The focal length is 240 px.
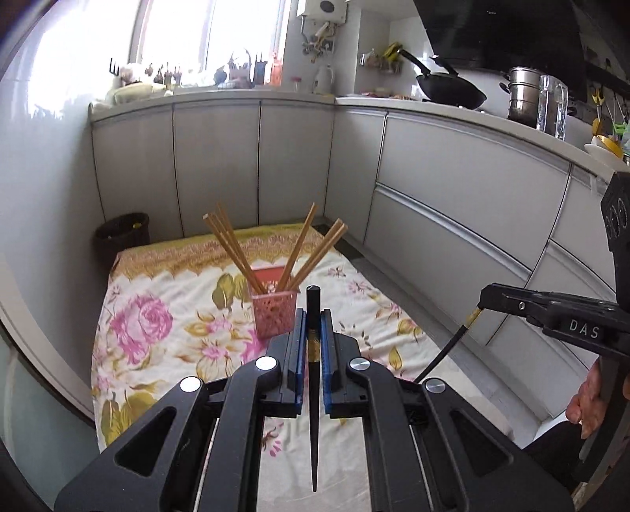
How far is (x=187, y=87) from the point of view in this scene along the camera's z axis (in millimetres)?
1115

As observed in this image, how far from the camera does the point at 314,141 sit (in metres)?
1.17

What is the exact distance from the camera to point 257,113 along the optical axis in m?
0.96

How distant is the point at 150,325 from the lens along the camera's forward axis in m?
0.37

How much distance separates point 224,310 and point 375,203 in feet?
2.68

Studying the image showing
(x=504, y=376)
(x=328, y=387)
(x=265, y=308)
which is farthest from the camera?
(x=504, y=376)

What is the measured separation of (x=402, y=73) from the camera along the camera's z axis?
120.2 cm

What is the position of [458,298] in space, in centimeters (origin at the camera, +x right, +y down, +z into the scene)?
(50.4, 14.2, 74.1)

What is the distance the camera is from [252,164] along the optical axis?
1.08 meters

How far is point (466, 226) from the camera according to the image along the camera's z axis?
670 millimetres

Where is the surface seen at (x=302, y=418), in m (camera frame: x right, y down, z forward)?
(-0.017, 0.221, 0.284)

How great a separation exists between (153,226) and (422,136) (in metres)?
1.22

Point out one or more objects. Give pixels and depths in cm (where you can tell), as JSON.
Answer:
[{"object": "black chopstick", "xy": [314, 414]}, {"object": "pink perforated holder", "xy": [274, 311], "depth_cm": 37.8}, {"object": "floral cloth", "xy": [165, 299], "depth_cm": 43.4}]

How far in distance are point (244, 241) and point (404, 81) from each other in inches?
58.64

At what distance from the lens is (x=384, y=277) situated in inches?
44.67

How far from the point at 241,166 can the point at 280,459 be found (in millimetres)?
1124

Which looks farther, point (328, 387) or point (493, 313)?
point (493, 313)

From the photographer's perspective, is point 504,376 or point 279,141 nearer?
point 504,376
